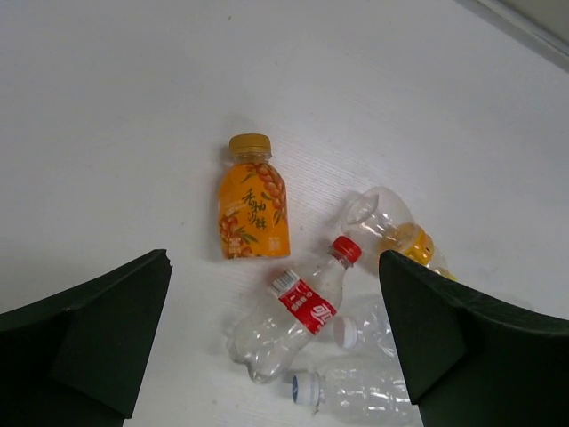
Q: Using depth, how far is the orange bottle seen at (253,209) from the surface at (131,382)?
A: Approximately 20.0 cm.
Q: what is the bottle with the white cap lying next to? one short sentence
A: It's lying between the red-capped bottle and the right gripper finger.
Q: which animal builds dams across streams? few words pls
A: the beaver
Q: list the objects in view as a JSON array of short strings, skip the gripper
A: ["bottle with orange wrapper", "clear bottle with red label", "clear bottle with yellow-orange label", "clear bottle with white cap", "clear bottle with blue cap"]
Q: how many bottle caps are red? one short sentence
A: There is one red cap.
